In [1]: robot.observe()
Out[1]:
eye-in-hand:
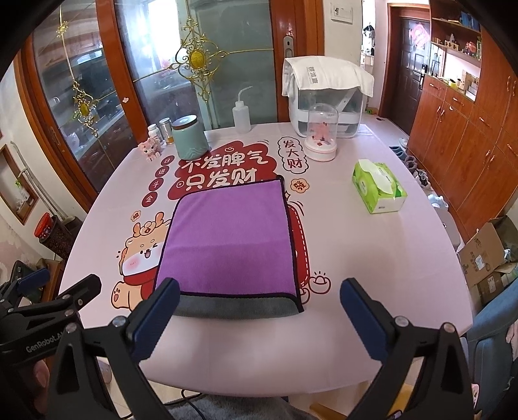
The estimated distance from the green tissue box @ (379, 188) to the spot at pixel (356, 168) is 10 centimetres.
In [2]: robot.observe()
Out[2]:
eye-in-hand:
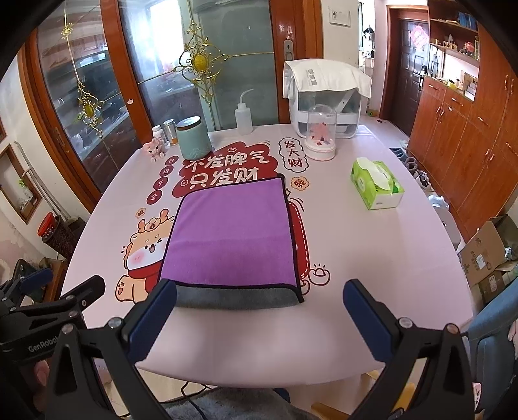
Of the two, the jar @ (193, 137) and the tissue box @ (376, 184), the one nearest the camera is the tissue box.
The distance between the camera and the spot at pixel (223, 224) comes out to 46 centimetres.
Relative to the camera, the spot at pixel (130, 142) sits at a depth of 166 centimetres.
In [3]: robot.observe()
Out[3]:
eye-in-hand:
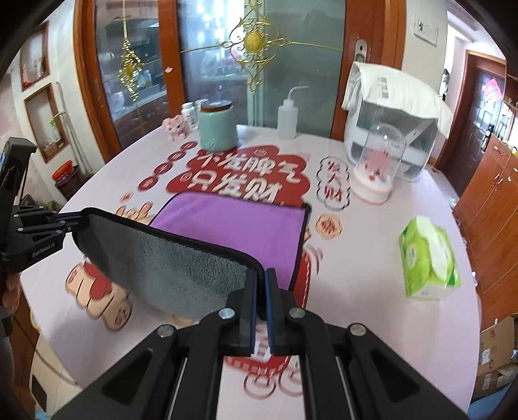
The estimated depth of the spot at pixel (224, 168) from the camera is 48 centimetres.
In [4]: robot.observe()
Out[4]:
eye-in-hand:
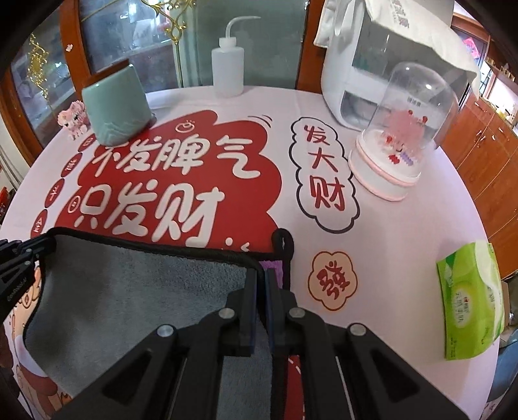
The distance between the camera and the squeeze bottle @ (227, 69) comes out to 29 centimetres.
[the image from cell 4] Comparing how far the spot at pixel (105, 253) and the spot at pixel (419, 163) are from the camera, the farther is the spot at pixel (419, 163).
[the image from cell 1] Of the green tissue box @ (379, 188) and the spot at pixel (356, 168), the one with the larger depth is the spot at pixel (356, 168).
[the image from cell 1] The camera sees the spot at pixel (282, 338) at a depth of 29 centimetres.
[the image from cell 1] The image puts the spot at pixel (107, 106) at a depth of 131 centimetres.
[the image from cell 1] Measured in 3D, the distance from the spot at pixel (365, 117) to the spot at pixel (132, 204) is 319 centimetres.
